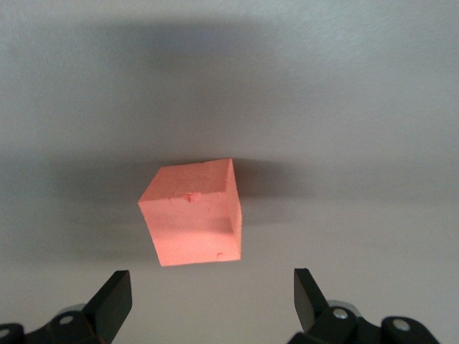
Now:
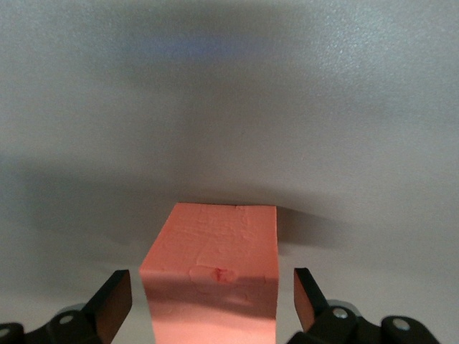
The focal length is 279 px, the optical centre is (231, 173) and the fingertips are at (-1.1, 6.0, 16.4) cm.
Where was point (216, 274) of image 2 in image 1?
[187, 198]
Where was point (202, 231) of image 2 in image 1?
[178, 178]
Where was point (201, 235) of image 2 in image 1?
[178, 180]
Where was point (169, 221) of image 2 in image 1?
[156, 177]
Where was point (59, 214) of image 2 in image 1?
[78, 190]
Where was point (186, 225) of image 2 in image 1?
[168, 177]
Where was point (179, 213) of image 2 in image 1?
[163, 172]
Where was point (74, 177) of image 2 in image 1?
[86, 159]
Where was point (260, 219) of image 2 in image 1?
[219, 166]
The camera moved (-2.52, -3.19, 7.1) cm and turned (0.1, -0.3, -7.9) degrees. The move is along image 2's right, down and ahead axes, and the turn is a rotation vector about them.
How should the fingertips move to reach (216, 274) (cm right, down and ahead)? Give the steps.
Match in image 1: (187, 198)
Lens distortion: small
Corrected for the turn = (187, 198) rotated by (-0.1, 0.3, 7.9) degrees = (185, 192)
Shift in y = 192 - 274 = -82 px
Pixels from centre = 192 - 173 = 19 px
Depth = (focal length * move down - pixels from centre * move ahead) / shift = (279 * (-3.19) - 19 * 7.1) / (-82) = (-890.01 - 134.9) / (-82) = -1024.91 / (-82) = 12.5 cm
Right of the camera = (x - centre x) * depth / focal length = (216 - 231) * 12.5 / 279 = -0.7 cm
Down from the camera = (y - centre y) * depth / focal length = (274 - 173) * 12.5 / 279 = 4.5 cm
Offset = (right, down, depth) - fingertips = (-0.7, 4.5, 12.5) - (-1.1, 6.0, 16.4) = (0.4, -1.5, -3.9) cm
Would the fingertips close on that exact spot? no
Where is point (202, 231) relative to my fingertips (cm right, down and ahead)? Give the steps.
Match in image 1: (178, 178)
Lens distortion: small
Corrected for the turn = (178, 178) rotated by (-0.1, 0.3, 7.9) degrees = (179, 171)
Shift in y = 171 - 231 = -60 px
Pixels from centre = 171 - 173 = -2 px
Depth = (focal length * move down - pixels from centre * move ahead) / shift = (279 * (-3.19) - (-2) * 7.1) / (-60) = (-890.01 - (-14.2)) / (-60) = -875.81 / (-60) = 14.6 cm
Right of the camera = (x - centre x) * depth / focal length = (202 - 231) * 14.6 / 279 = -1.5 cm
Down from the camera = (y - centre y) * depth / focal length = (231 - 173) * 14.6 / 279 = 3.0 cm
Offset = (right, down, depth) - fingertips = (-1.5, 3.0, 14.6) - (-1.1, 6.0, 16.4) = (-0.4, -3.0, -1.8) cm
Would the fingertips close on that exact spot? no
